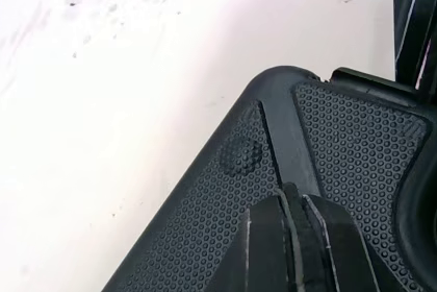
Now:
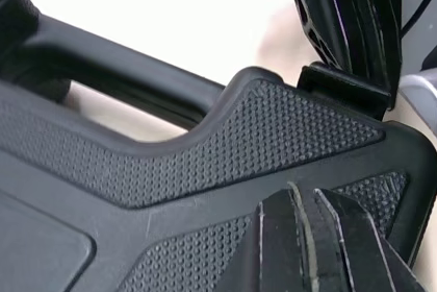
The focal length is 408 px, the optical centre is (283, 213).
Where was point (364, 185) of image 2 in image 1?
moved
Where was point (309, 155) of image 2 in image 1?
moved
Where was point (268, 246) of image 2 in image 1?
on the gripper
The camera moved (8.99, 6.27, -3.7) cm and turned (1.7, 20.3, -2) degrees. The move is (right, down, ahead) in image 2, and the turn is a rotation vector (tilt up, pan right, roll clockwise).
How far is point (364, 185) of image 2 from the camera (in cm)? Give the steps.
In image 1: it moved, so can't triangulate
Depth by eye ≈ 10.8 cm
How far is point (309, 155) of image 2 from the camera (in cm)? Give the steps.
In image 1: it moved, so can't triangulate
Depth by eye ≈ 11.5 cm
